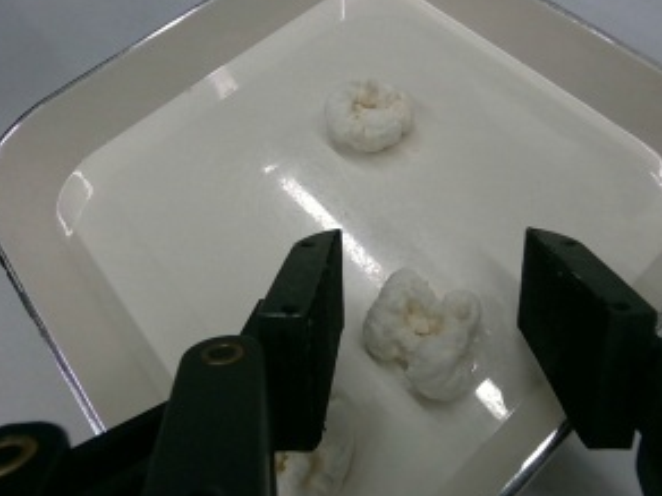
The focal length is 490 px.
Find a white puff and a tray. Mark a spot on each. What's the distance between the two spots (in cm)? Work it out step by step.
White puff: pixel (366, 107), depth ≈ 13.2 cm
Tray: pixel (171, 170), depth ≈ 14.2 cm
Offset across the image ≈ 5.9 cm
Depth offset = 14.2 - 13.2 = 1.0 cm
Distance = √(offset across the image² + depth offset²) = √(5.9² + 1.0²) = 6.0 cm
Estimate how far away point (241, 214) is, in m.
0.133
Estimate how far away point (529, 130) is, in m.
0.138
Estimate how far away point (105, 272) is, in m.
0.128
